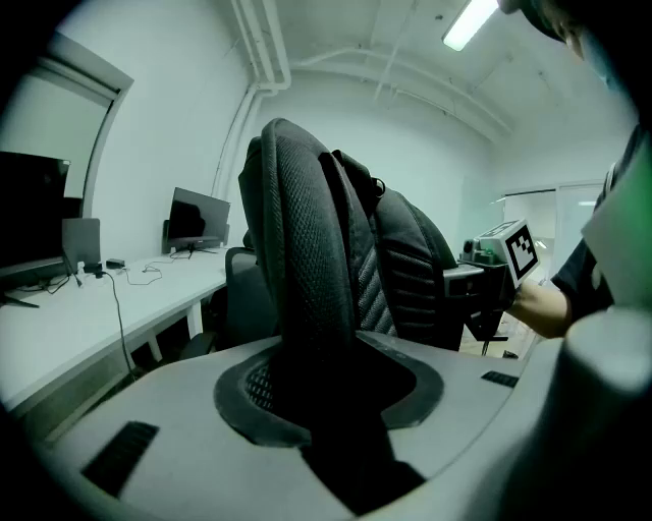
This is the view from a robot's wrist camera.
Q: The spot at pixel [210, 150] is how far from the camera? No need to be exact.
A: 45 inches
Q: Is it more than 30 inches from the camera to the spot at pixel [396, 177]?
A: yes
Q: From the camera, how far is the spot at pixel [277, 210]? No need to be exact.
A: 3 inches
Q: What's farther from the viewpoint: the spot at pixel [457, 170] or the spot at pixel [276, 248]?
A: the spot at pixel [457, 170]
Q: Which is nearest the camera out of the spot at pixel [386, 169] and the spot at pixel [249, 276]?
A: the spot at pixel [249, 276]
Q: How far is the spot at pixel [249, 276] to the spot at pixel [457, 170]? No need to be exact.
A: 128 inches
